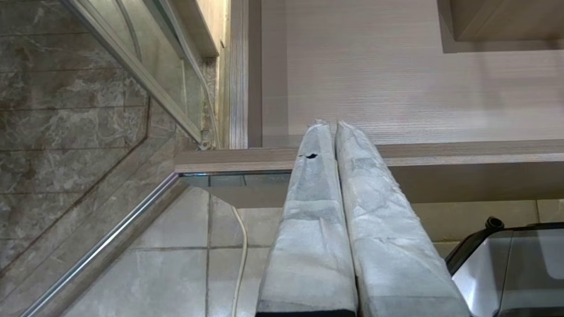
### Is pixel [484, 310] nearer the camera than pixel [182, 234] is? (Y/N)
Y

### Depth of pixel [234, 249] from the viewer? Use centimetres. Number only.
64.5

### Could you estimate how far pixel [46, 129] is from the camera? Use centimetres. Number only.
68.6

